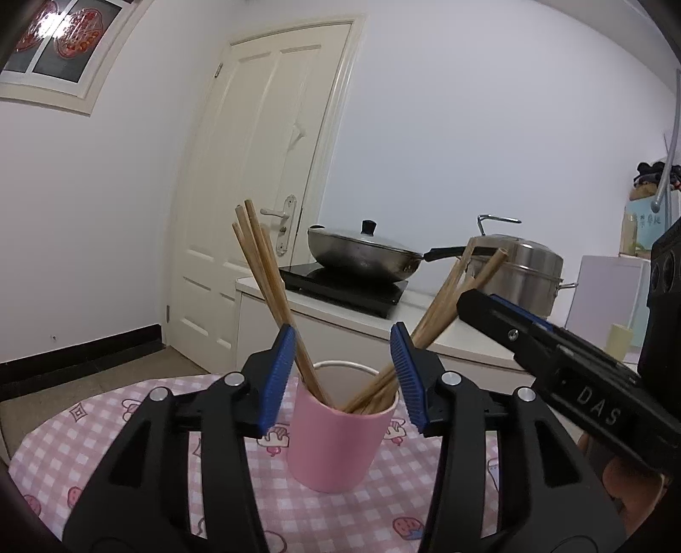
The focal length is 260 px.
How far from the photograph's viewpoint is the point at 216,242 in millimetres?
1187

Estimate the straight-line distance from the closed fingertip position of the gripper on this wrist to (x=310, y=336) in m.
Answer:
0.397

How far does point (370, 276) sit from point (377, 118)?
0.679m

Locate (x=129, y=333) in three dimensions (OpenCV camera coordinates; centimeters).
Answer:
(-126.4, 41.3, 114.0)

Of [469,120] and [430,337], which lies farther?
[469,120]

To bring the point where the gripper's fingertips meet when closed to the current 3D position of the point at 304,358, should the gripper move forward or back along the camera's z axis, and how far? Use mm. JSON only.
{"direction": "forward", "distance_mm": 50}

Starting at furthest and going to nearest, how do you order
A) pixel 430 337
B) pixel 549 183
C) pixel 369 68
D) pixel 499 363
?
pixel 369 68 > pixel 549 183 > pixel 499 363 > pixel 430 337

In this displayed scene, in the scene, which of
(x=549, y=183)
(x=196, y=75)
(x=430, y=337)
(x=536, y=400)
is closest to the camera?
(x=536, y=400)

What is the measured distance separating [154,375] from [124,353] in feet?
0.875

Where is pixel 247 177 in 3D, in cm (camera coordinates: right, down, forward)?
(-43.8, -39.6, 111.4)

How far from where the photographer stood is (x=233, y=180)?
1.140 m

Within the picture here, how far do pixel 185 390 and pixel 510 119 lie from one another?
4.033 ft

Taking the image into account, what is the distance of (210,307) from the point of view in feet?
4.015

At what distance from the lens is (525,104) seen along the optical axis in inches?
29.16

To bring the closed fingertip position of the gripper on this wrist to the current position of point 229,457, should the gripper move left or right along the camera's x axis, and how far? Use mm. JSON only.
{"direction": "left", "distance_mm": 26}

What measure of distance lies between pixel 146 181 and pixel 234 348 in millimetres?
1159

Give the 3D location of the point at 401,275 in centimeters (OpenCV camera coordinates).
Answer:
(14.0, 2.9, 62.5)

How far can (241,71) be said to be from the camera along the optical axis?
44.04 inches

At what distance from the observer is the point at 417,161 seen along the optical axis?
899 millimetres

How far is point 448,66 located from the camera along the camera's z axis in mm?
821

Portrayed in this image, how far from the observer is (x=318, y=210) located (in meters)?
1.012

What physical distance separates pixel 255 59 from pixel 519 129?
4.480ft

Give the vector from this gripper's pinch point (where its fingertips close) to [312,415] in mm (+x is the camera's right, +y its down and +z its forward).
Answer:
(-22, 74, 34)

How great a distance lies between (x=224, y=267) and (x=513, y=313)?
1.254m

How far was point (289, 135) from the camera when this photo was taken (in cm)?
103.8

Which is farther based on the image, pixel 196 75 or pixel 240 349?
pixel 196 75

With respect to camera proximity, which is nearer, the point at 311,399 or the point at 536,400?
the point at 536,400
